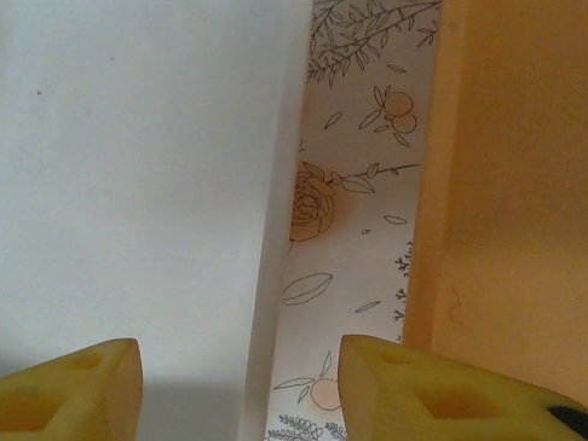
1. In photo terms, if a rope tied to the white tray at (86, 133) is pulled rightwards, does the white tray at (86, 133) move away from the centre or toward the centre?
toward the centre
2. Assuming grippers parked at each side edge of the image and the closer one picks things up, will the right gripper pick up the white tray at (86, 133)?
no
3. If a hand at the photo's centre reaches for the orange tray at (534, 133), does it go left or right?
right
